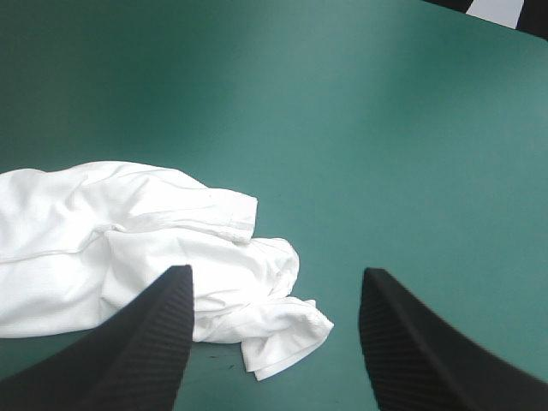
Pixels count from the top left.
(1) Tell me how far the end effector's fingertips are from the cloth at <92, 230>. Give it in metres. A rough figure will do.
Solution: 0.36
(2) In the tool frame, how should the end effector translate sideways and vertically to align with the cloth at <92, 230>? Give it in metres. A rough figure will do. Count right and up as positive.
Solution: -0.18, -0.12
